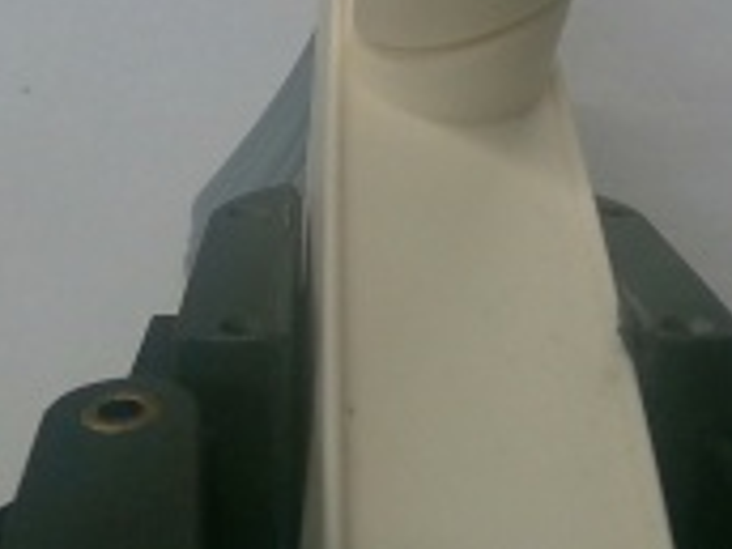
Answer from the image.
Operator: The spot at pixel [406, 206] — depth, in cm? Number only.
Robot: 8.8
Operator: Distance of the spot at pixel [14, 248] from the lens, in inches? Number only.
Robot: 8.7
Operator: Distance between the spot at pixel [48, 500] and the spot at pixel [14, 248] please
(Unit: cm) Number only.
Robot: 17.1
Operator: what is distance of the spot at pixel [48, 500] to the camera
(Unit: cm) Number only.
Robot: 6.4
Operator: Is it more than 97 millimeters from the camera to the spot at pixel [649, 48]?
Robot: yes
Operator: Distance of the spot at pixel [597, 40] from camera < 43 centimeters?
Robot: yes
